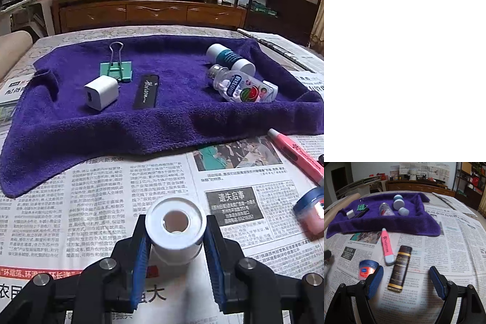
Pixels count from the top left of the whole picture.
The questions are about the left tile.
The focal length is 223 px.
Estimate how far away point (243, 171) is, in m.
0.189
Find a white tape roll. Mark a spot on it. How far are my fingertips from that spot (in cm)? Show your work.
Where the fingertips would meet: pixel (176, 223), depth ~ 13.1 cm
White tape roll: pixel (176, 241), depth ~ 9.4 cm
Forward = object depth - fingertip depth = 9.4 - 13.1 = -3.7 cm
Right of the fingertips ~ 0.0 cm
Down from the fingertips ~ -0.2 cm
Total distance = sqrt(forward**2 + right**2 + down**2) = sqrt((-3.7)**2 + 0.0**2 + (-0.2)**2) = 3.7 cm
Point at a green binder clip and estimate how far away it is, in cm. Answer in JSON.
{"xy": [114, 67], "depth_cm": 25.7}
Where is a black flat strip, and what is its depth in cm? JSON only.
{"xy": [147, 91], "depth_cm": 23.3}
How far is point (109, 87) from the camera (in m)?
0.213
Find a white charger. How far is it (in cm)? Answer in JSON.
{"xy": [101, 93], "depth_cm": 20.7}
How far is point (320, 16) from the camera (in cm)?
182.1
